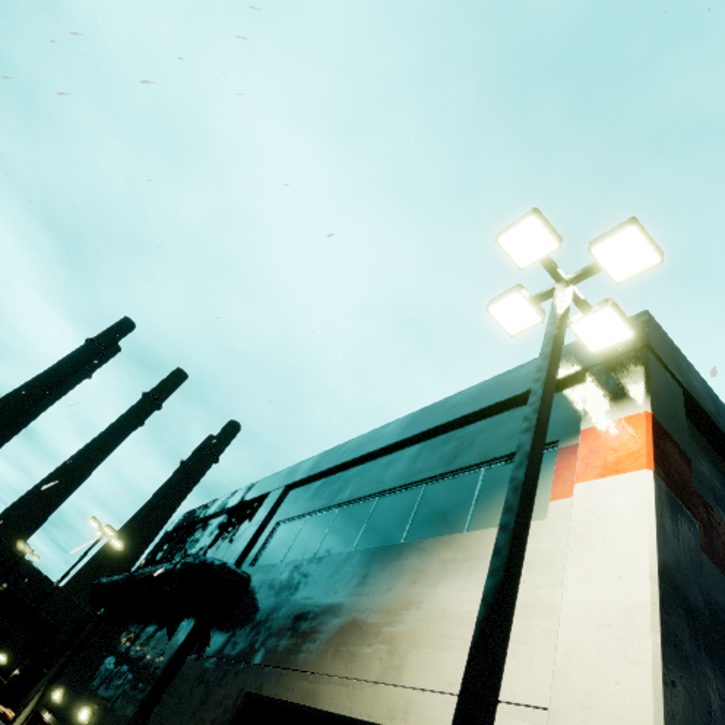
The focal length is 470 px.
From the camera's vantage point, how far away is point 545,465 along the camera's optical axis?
7.58 metres

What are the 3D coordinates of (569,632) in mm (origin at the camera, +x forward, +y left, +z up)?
(4955, -2050, -2687)

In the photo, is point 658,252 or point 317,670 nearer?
point 658,252

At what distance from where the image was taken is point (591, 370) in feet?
26.2

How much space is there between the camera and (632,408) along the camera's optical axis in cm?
665

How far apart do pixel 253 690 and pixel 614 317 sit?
8.62 meters

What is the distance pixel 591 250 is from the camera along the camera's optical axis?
21.7 ft

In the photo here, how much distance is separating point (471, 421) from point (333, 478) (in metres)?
4.87

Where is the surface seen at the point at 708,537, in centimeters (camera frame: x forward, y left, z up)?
(646, -447, -225)

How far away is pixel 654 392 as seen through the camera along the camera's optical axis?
6796 millimetres

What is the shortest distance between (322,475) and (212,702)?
582cm

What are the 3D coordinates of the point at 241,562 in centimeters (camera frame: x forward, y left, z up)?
(1325, 341, -556)

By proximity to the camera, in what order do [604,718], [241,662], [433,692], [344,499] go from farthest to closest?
[344,499]
[241,662]
[433,692]
[604,718]

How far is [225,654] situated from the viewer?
10.1 meters

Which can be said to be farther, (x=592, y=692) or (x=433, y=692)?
(x=433, y=692)

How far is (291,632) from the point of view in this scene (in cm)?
894

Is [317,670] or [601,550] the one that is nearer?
[601,550]

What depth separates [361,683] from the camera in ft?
22.1

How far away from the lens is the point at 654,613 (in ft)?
14.9

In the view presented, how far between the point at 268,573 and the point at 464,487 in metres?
5.81

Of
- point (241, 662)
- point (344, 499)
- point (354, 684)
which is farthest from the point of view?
point (344, 499)

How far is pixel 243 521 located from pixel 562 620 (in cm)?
1284

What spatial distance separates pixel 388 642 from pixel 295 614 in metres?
2.98
